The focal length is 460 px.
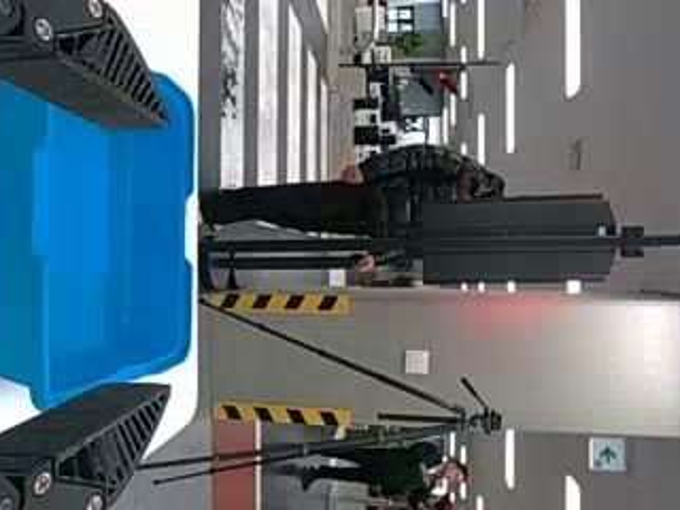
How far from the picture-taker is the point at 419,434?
1503mm

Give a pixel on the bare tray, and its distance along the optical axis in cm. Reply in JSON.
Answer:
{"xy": [79, 245], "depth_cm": 48.5}

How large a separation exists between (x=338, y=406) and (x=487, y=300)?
3.280ft

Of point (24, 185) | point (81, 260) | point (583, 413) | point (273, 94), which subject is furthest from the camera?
point (273, 94)

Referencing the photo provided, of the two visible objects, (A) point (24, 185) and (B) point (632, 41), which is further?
(B) point (632, 41)

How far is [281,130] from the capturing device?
13.600 feet

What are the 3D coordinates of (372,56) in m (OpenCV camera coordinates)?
(0.545, -3.316, 7.662)

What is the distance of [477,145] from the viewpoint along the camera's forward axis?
7708mm

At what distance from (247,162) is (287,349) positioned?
4.622 ft

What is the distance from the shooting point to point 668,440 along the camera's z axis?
2773 millimetres

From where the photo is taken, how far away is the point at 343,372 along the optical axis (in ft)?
8.414

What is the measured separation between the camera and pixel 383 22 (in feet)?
25.204

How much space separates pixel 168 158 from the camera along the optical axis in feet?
1.824

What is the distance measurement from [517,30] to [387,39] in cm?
213.0

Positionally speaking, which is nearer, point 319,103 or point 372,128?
point 319,103

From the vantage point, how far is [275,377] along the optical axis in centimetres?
261.5

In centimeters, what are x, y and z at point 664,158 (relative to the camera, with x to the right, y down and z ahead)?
(208.0, -62.2, 295.2)

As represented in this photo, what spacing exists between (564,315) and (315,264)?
1.350m
